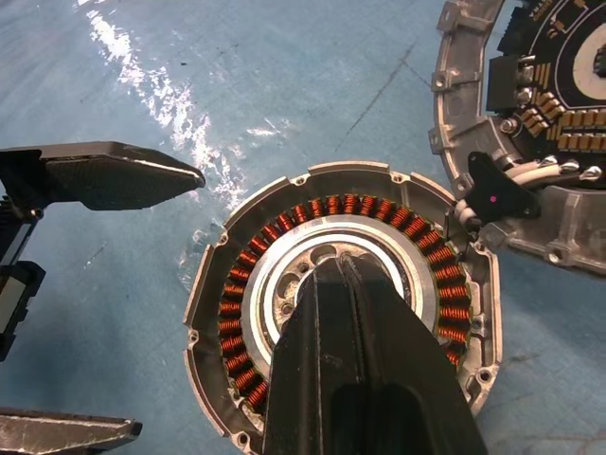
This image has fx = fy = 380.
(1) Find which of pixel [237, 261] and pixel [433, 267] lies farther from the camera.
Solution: pixel [237, 261]
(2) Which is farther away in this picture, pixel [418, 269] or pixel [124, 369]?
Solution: pixel [124, 369]
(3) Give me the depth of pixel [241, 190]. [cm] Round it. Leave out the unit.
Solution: 19
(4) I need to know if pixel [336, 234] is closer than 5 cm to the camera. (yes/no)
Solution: no
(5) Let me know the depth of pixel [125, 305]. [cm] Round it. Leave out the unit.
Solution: 18
